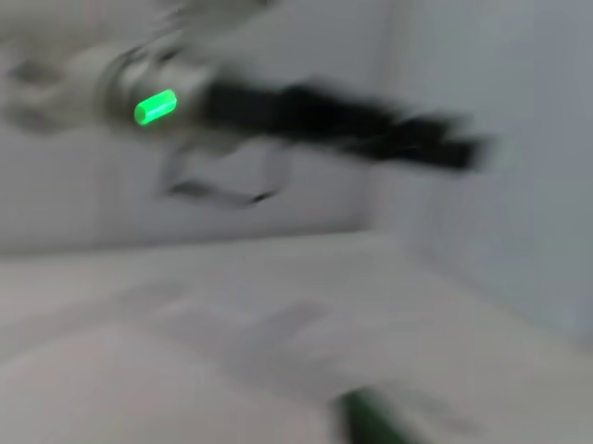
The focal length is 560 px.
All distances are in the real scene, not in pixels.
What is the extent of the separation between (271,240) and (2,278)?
12.40 inches

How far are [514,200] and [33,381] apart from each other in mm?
481

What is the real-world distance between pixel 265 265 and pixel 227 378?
23.4cm

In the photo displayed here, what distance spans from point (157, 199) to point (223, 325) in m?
0.230

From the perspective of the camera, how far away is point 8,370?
44.5 cm

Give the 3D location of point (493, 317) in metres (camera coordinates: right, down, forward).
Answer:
(0.196, 0.097, 0.580)

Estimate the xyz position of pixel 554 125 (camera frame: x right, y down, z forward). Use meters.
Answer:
(0.244, -0.095, 0.548)

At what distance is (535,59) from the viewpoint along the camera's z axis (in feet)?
1.850

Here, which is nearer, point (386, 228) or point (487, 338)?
point (487, 338)

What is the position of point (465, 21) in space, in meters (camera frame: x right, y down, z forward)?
(0.185, -0.230, 0.643)

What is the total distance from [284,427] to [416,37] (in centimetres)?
52.2

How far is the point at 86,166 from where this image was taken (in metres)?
0.643

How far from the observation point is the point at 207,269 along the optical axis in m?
0.643

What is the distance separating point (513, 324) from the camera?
0.571 m

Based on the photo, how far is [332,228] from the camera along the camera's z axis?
0.797 meters

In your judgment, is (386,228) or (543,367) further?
(386,228)

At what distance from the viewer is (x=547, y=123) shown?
55.5 cm

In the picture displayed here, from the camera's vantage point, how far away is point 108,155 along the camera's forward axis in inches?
25.47

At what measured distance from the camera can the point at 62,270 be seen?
2.028 feet

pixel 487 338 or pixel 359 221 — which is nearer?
pixel 487 338

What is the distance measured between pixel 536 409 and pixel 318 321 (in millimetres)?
201
